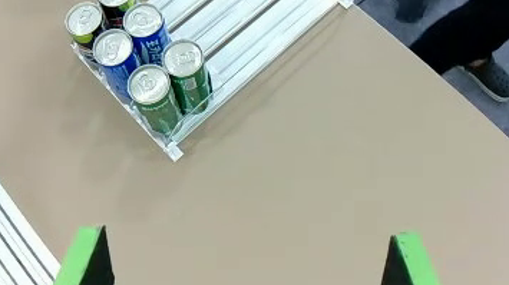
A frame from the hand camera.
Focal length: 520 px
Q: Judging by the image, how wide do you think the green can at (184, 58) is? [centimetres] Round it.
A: 4 centimetres
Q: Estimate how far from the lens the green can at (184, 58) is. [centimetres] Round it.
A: 62 centimetres
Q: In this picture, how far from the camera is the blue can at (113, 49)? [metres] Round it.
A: 0.62 metres
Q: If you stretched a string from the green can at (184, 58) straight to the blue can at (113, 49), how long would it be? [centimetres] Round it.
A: 9 centimetres
